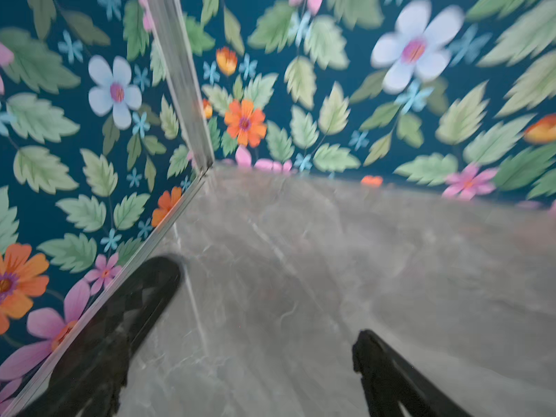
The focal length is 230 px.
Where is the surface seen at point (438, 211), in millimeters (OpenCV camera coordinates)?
(235, 4, 384)

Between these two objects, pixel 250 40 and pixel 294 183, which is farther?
pixel 294 183

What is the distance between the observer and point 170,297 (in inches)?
10.56

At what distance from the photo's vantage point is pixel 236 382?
22.7 centimetres

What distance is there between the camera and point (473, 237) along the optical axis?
350 millimetres

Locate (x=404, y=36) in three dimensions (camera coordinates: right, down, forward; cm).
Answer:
(15.1, -19.7, 31.0)

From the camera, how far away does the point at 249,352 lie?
0.807 ft

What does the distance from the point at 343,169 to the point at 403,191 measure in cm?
10.1

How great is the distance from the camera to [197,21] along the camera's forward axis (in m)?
0.36

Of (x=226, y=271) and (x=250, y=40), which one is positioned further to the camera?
(x=250, y=40)

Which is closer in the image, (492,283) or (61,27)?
(61,27)

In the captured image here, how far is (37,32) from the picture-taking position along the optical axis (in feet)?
0.69

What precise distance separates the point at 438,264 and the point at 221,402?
0.29 m

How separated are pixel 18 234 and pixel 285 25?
0.42 m

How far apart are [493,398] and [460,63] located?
33.0 centimetres

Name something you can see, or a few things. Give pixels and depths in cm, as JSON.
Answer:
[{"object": "bare marble table", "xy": [394, 253], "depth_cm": 33.2}]

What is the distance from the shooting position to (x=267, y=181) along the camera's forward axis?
1.461 feet

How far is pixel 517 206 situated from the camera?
15.25 inches
